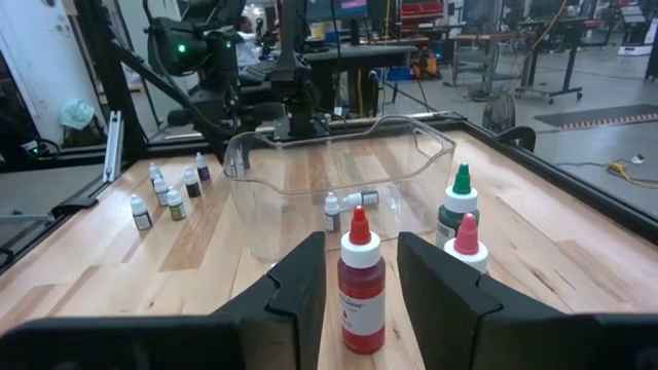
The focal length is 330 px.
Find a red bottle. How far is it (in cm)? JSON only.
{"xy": [360, 283], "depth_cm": 22.6}
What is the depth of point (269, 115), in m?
0.54
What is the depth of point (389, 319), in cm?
29.1
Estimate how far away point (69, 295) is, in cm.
34.0
